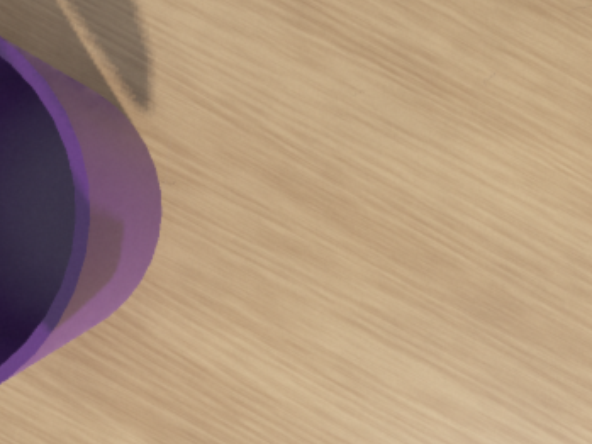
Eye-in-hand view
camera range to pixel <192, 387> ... 21.5 cm
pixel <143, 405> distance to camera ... 21.5 cm
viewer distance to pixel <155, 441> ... 21.5 cm
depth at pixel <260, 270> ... 21.4 cm
